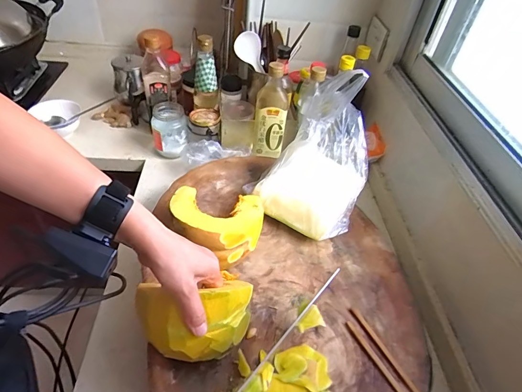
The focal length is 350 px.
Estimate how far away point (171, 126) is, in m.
0.804
